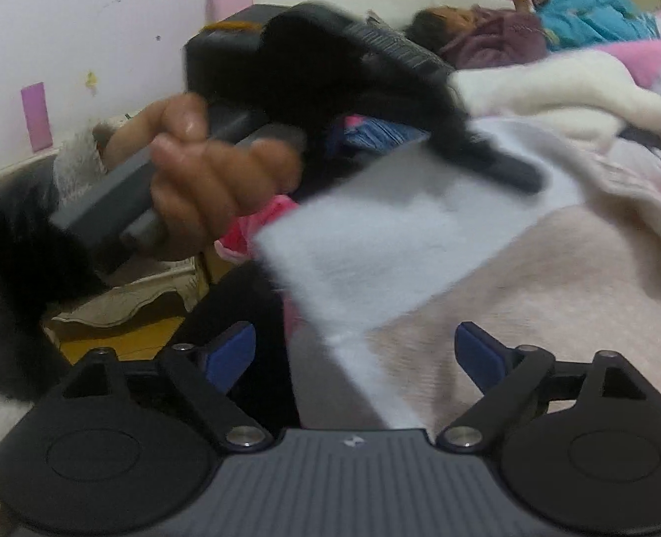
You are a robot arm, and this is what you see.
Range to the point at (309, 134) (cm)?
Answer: 19.8 cm
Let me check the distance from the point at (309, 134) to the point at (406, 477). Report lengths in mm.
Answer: 185 mm
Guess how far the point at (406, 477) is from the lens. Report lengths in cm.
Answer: 4.8 cm
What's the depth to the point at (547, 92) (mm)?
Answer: 399 mm
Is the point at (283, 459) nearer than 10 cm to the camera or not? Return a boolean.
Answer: true
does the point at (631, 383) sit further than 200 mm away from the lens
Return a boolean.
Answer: false
